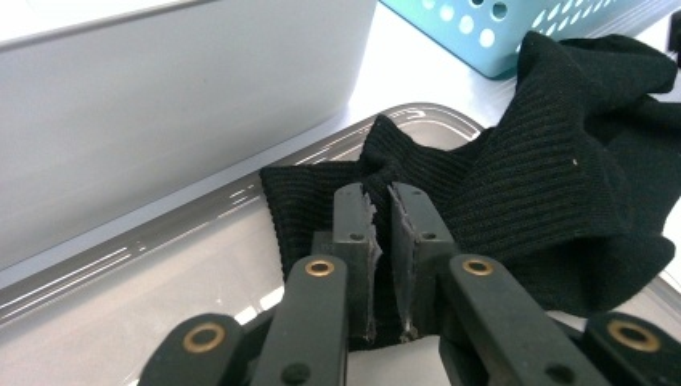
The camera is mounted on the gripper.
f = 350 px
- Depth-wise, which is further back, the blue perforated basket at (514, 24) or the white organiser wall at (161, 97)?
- the blue perforated basket
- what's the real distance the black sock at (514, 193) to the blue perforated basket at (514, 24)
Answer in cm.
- 12.3 cm
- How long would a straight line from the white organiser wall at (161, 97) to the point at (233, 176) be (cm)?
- 5.1 cm
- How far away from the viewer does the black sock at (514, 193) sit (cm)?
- 10.2 cm
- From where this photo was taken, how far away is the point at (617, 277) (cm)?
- 10.5 cm
